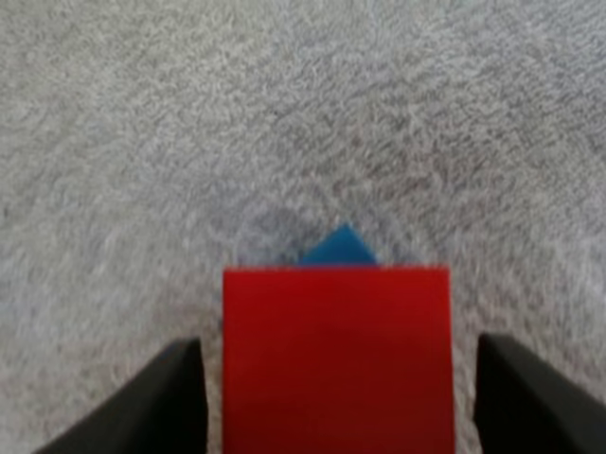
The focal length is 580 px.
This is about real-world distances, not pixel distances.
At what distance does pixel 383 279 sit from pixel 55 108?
0.134m

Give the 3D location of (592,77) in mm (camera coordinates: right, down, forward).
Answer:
(91, -52, 188)

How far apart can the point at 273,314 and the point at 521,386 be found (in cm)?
4.2

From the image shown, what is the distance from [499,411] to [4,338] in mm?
145

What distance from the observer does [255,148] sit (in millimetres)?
182

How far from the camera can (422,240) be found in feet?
0.597

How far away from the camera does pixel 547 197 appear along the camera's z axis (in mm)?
185

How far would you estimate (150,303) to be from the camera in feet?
0.583

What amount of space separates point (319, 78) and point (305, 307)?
0.360 feet

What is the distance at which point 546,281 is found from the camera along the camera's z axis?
7.20 inches

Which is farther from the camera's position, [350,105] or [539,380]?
[350,105]

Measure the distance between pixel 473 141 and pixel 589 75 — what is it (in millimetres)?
44

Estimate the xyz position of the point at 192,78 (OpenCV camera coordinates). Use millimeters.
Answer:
(-37, -50, 183)

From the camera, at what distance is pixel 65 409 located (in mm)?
175

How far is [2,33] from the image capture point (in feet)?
0.598

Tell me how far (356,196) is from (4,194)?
10.9cm

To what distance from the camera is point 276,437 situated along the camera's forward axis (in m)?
0.094

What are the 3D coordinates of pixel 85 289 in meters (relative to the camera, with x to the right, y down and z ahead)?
(-0.069, 0.017, 0.178)

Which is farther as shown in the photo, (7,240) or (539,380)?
(7,240)

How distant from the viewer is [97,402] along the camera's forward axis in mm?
175
